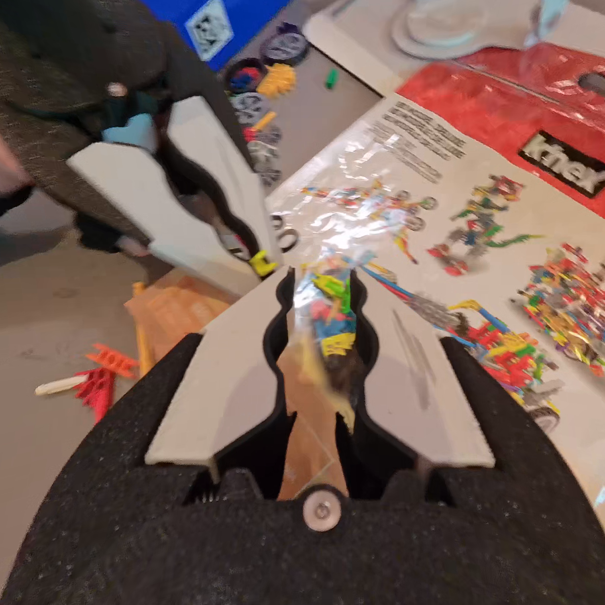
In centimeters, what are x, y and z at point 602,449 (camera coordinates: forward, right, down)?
(12.7, 12.8, 6.2)

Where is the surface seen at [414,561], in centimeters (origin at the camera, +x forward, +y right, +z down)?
(4.4, 1.6, 3.7)

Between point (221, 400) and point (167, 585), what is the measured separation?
3.5 centimetres

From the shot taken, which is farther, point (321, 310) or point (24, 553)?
point (321, 310)

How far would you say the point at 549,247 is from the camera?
0.171 meters

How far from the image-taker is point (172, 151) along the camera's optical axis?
14.9 cm

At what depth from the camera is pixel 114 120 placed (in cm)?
14.6

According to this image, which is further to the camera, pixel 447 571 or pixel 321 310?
pixel 321 310

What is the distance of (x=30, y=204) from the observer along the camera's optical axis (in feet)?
0.978

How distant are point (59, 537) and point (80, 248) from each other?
0.258 metres

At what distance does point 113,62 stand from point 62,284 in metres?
0.172

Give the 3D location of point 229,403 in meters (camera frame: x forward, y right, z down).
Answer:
(0.075, -0.016, 0.023)

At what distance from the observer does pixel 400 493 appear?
0.182 feet

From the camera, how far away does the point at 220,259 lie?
152 mm

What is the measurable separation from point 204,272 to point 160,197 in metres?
0.036

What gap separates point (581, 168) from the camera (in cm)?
18.4

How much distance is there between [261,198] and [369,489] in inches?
5.75

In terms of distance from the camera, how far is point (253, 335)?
0.095 m

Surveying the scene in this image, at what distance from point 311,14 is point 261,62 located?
0.300 feet

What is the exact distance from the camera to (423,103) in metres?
0.229

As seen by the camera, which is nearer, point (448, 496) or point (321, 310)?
point (448, 496)
